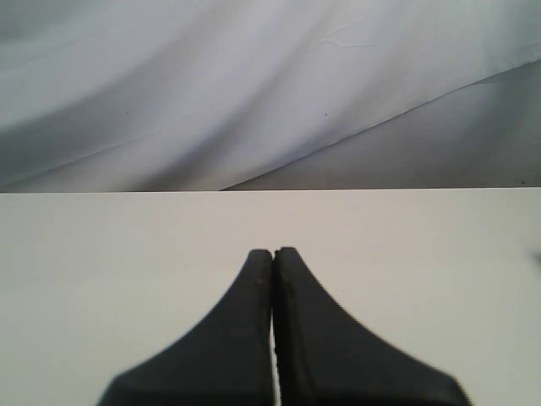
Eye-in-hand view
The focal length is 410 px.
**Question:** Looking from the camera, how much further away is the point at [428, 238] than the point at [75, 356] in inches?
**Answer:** The additional distance from the camera to the point at [428, 238], beyond the point at [75, 356], is 7.1 inches.

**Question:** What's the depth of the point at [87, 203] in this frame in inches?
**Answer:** Looking through the camera, the point at [87, 203] is about 26.4 inches away.

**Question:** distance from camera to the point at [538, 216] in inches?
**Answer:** The distance between the camera and the point at [538, 216] comes out to 24.4 inches.

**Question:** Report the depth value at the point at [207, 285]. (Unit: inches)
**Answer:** Along the camera's viewing axis, the point at [207, 285] is 18.6 inches out.

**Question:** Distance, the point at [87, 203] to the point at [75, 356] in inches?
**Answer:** In the real scene, the point at [87, 203] and the point at [75, 356] are separated by 13.3 inches, point to point.

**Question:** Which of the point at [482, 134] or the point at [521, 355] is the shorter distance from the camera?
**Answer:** From the camera's viewpoint, the closer of the point at [482, 134] and the point at [521, 355] is the point at [521, 355].

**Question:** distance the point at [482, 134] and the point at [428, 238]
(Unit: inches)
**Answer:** As the crow flies, the point at [482, 134] to the point at [428, 238] is 20.7 inches.

